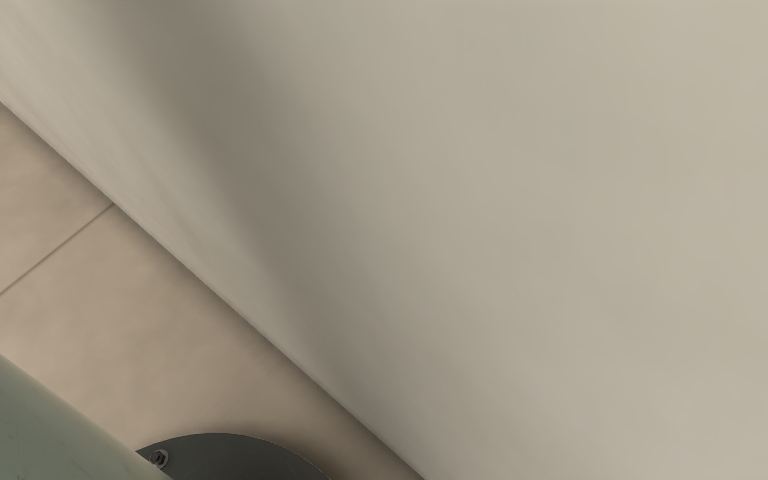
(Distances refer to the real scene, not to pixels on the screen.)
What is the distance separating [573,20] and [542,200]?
0.255 ft

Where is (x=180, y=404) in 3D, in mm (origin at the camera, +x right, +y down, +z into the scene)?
(-283, 229, 987)

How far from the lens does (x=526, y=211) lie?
0.824ft

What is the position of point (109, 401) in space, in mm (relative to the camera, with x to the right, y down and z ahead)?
(-390, 230, 1009)

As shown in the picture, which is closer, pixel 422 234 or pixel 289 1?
pixel 289 1

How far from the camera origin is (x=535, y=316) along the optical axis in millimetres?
307

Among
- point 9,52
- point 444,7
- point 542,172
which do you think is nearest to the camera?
point 444,7

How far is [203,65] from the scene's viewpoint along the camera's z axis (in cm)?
39.1

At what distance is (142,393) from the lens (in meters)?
1.01

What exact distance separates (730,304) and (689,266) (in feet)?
0.05

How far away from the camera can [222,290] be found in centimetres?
100.3

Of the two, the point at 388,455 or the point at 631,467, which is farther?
the point at 388,455

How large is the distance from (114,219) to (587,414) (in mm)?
1037

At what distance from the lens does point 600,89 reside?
7.17 inches

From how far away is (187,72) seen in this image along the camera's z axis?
42.0 centimetres

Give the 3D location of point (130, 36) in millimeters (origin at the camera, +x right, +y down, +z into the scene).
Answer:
(-162, -130, 453)

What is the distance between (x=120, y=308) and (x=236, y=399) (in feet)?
0.87

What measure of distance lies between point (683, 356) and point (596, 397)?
84 millimetres

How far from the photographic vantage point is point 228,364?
3.316ft

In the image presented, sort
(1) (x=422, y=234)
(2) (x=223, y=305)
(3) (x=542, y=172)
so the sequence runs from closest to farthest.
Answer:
(3) (x=542, y=172) < (1) (x=422, y=234) < (2) (x=223, y=305)

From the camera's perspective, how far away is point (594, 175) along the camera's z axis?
0.21m

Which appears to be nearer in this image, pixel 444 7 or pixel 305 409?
pixel 444 7

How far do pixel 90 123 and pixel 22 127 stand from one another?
69.3 cm
